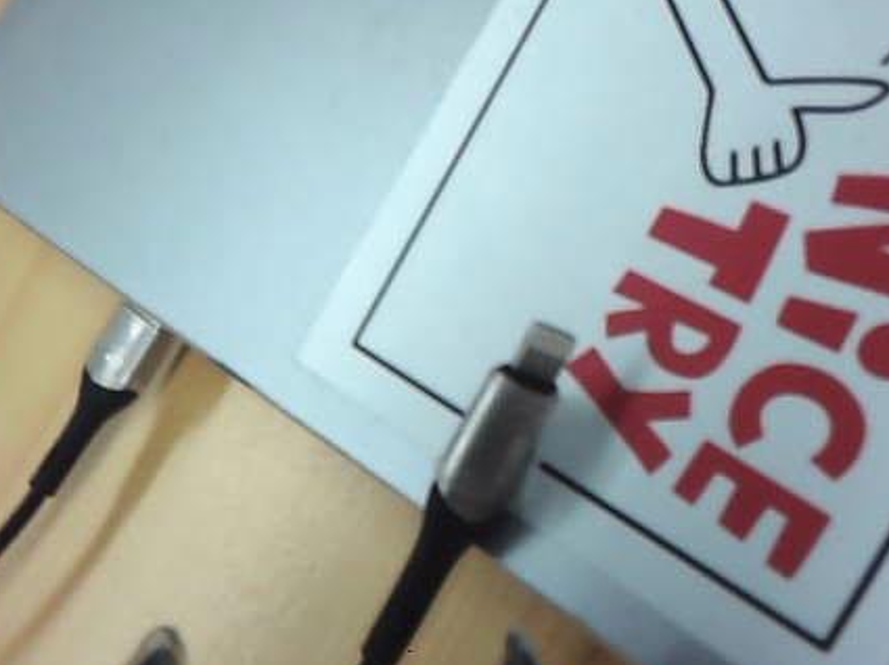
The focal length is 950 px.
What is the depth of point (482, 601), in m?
0.146
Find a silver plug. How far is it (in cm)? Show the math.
Position in the image: (484, 465)
Endpoints: (459, 515), (554, 326)
Size in the image = √((554 − 459)² + (515 − 326)²) = 212 px
Actual size ≈ 2.7 cm
Depth = focal length × actual size ÷ size in the image = 950 × 2.7 ÷ 212 = 12.1 cm
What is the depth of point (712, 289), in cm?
12.0
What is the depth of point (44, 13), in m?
0.217
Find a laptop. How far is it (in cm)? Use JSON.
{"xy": [377, 82], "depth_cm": 15.9}
